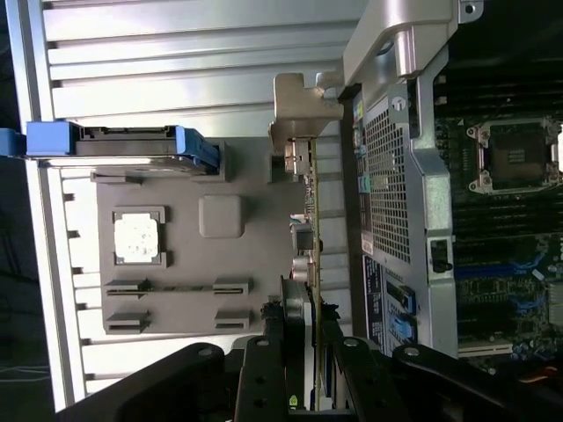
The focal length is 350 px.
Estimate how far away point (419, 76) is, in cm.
21.5
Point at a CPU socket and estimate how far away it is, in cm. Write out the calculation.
Location: (516, 149)
Edges: (512, 119), (516, 194)
Apparent size = sqrt((516 - 512)^2 + (194 - 119)^2) = 75 px
Physical size ≈ 7.6 cm
Depth = focal length * physical size / apparent size = 350 * 7.6 / 75 = 35.5 cm
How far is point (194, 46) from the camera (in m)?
0.361
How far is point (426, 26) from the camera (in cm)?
20.1
